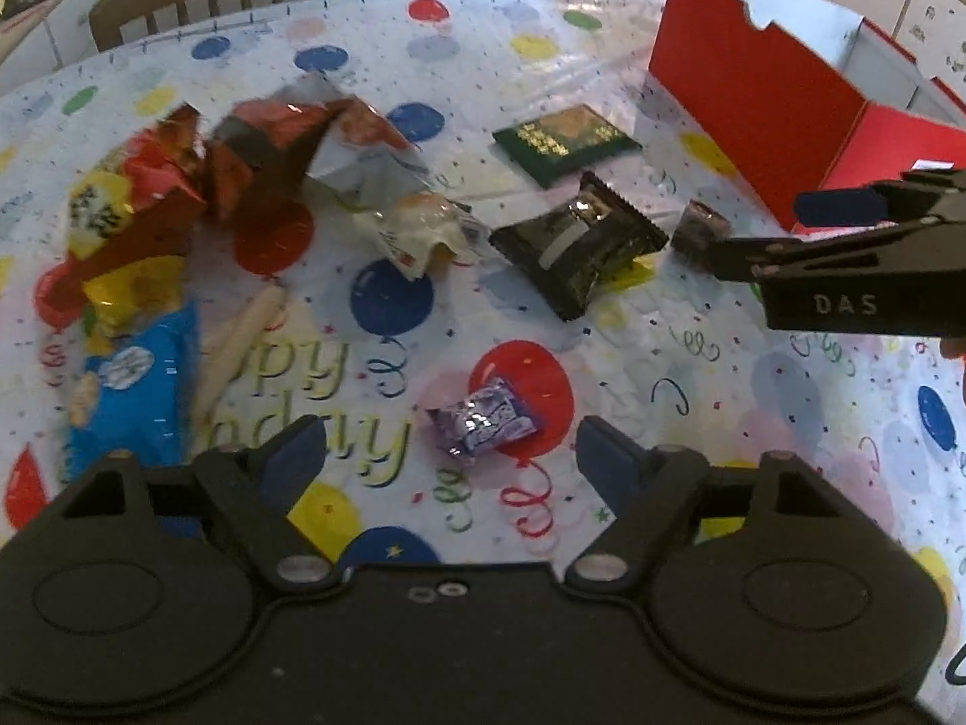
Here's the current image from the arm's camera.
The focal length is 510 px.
Q: If the arm must approach the blue packet seen at <127, 387> from the side without crossing over the small purple candy seen at <484, 425> in the image, should it come from the right or left?
A: Left
Q: In a swap of the small purple candy seen at <484, 425> and the blue packet seen at <127, 387>, is the blue packet seen at <127, 387>'s trip across the image toward the left or right?
A: Right
